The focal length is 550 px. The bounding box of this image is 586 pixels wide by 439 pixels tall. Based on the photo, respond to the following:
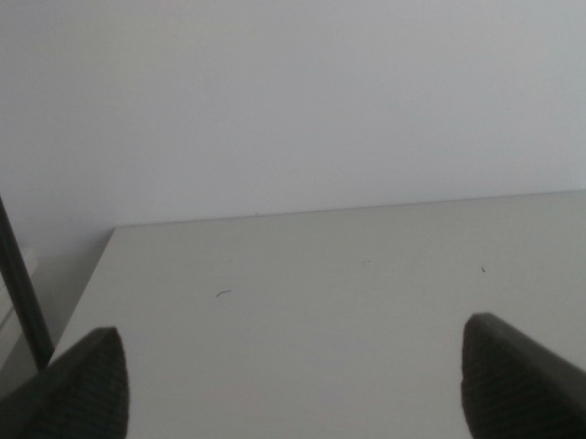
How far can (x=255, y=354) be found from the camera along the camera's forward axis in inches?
18.39

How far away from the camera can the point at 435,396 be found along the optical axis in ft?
1.334

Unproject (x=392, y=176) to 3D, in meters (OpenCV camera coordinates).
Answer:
(0.118, -0.051, 0.657)

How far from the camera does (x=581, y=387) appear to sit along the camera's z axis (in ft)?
0.281

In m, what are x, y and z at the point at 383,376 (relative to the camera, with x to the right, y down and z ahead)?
(0.070, 0.122, 0.431)

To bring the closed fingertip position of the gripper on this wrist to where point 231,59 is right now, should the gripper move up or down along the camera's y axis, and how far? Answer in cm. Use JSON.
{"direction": "up", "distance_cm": 20.3}

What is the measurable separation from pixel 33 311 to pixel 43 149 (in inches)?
9.02

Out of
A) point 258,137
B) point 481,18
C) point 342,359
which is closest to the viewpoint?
point 342,359

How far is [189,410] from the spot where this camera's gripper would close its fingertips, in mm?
326

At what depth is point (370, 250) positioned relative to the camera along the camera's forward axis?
59.9 centimetres

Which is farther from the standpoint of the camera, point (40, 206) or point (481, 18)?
point (40, 206)

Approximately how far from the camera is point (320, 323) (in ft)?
1.630

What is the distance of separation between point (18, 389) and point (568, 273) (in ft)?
1.787

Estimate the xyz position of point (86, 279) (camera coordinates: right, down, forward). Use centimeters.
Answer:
(-27.4, 8.0, 72.8)

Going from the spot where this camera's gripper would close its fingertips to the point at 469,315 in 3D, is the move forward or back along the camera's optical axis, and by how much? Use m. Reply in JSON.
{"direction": "forward", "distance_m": 0.370}

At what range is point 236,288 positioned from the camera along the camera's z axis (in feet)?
1.822

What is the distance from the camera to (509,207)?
2.168ft

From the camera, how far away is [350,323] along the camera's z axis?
494 mm

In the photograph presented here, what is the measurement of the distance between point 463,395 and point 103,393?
0.244ft

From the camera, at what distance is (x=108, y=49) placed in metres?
0.583

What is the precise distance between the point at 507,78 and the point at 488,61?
0.028 m

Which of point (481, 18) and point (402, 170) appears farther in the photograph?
point (402, 170)

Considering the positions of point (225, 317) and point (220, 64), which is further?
point (220, 64)

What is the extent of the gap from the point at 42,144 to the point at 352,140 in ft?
1.175

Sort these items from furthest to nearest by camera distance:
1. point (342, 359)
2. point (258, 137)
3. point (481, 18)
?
point (258, 137), point (481, 18), point (342, 359)

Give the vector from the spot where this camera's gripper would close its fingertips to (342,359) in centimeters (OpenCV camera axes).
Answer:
(3.9, 8.3, 33.3)

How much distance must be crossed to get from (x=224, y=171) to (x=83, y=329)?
0.245 metres
